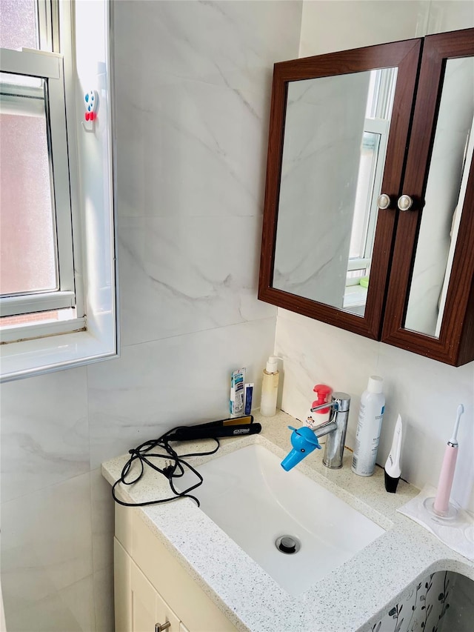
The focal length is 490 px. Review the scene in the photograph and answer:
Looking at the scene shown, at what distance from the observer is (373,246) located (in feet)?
3.39

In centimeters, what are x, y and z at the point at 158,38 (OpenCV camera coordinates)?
(-17, -59, 106)

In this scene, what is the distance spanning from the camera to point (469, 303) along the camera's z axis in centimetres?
91

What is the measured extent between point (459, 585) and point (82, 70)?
1454mm

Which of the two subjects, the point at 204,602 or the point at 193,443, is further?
the point at 193,443

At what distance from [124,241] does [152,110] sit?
0.29 metres

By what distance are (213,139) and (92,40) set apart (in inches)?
13.3

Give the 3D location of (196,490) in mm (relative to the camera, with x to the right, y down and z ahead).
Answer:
(-97, 422, 1191)

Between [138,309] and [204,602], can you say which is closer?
[204,602]

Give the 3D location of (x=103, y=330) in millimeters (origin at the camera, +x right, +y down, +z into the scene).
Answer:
(-305, 32, 1126)

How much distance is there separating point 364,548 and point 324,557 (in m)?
0.17

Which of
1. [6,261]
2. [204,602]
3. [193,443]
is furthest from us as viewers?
[193,443]

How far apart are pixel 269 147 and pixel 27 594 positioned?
1228 mm

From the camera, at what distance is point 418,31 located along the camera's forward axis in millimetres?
1039

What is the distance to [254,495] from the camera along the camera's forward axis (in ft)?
4.23

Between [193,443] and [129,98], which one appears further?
[193,443]

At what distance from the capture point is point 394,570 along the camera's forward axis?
0.93 meters

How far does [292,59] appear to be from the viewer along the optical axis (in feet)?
4.20

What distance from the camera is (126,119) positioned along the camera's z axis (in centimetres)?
104

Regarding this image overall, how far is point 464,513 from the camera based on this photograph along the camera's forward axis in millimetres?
1088

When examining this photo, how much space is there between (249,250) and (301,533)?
2.40 feet

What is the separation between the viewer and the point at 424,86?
916mm

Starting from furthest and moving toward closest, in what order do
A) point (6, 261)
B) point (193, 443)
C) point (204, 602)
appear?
point (193, 443), point (6, 261), point (204, 602)
